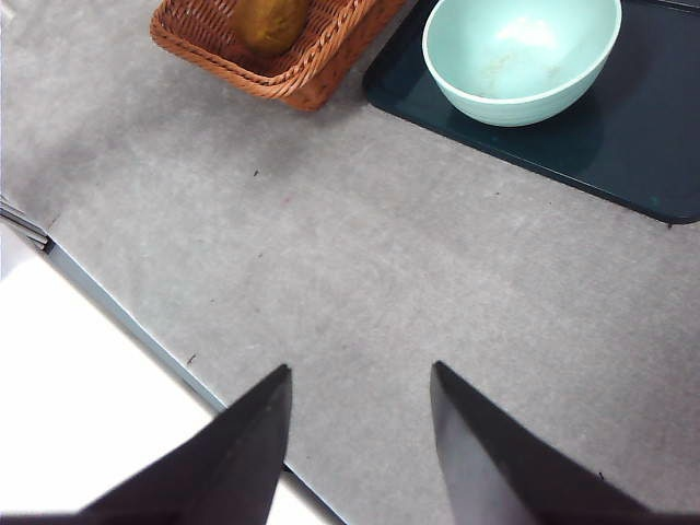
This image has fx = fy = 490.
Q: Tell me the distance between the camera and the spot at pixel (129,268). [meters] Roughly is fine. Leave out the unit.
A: 0.42
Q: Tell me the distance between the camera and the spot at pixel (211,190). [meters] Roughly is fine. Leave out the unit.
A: 0.42
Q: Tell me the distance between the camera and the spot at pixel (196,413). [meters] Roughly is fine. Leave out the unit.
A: 0.35
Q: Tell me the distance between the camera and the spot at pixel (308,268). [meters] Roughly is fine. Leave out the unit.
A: 0.36
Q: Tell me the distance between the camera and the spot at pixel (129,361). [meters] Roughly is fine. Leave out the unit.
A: 0.38
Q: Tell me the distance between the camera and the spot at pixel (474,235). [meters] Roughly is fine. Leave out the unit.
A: 0.33
